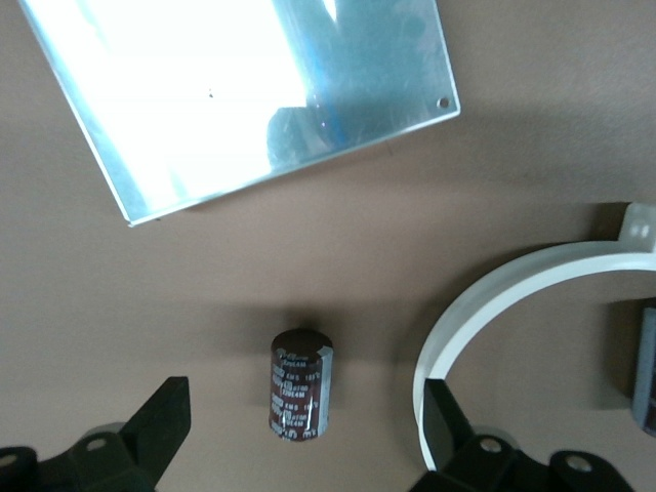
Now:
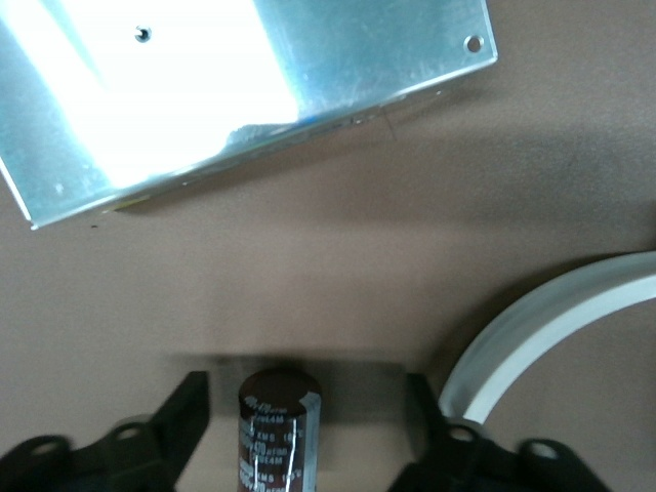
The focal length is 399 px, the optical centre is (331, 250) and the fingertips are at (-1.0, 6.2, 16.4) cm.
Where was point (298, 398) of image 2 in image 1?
[316, 350]
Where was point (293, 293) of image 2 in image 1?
[312, 271]
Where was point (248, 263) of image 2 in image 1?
[277, 248]
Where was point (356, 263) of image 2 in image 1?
[360, 249]
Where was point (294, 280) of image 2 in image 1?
[312, 261]
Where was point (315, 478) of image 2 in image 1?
[327, 407]
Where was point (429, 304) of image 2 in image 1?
[416, 280]
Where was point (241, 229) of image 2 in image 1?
[272, 222]
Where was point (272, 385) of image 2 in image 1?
[296, 341]
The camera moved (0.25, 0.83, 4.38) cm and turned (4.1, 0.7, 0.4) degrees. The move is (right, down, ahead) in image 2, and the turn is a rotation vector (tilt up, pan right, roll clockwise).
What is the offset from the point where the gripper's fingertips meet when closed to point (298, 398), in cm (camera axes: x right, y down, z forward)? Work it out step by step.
In image 1: (316, 350)
Lens distortion: small
Without the rotation = (316, 350) rotated by (-4.1, -0.7, -0.4) degrees = (312, 381)
Disparity in y = 381 − 398 = -17 px
Pixels from centre = 381 − 250 = 131 px
Depth = (focal length × move down − pixels from centre × move ahead) / disparity = (399 × 0.83 − 131 × 4.38) / (-17) = (331.17 − 573.78) / (-17) = -242.61 / (-17) = 14.3 cm
Right of the camera = (x − centre x) × depth / focal length = (298 − 331) × 14.3 / 399 = -1.2 cm
Down from the camera = (y − centre y) × depth / focal length = (398 − 250) × 14.3 / 399 = 5.3 cm
Offset = (right, down, depth) − fingertips = (-1.2, 5.3, 14.3) − (-1.0, 6.2, 16.4) = (-0.2, -0.9, -2.1) cm
Between the fingers? maybe
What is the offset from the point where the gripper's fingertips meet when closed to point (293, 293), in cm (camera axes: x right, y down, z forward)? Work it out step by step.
In image 1: (312, 271)
Lens distortion: small
Without the rotation = (312, 271) rotated by (-4.1, -0.7, -0.4) degrees = (307, 300)
Disparity in x = 307 − 293 = 14 px
Pixels from centre = 307 − 331 = -24 px
Depth = (focal length × move right − pixels from centre × move ahead) / disparity = (399 × 0.25 − (-24) × 4.38) / 14 = (99.75 − (-105.12)) / 14 = 204.87 / 14 = 14.6 cm
Right of the camera = (x − centre x) × depth / focal length = (293 − 331) × 14.6 / 399 = -1.4 cm
Down from the camera = (y − centre y) × depth / focal length = (293 − 250) × 14.6 / 399 = 1.6 cm
Offset = (right, down, depth) − fingertips = (-1.4, 1.6, 14.6) − (-1.0, 6.2, 16.4) = (-0.4, -4.6, -1.8) cm
Between the fingers? no
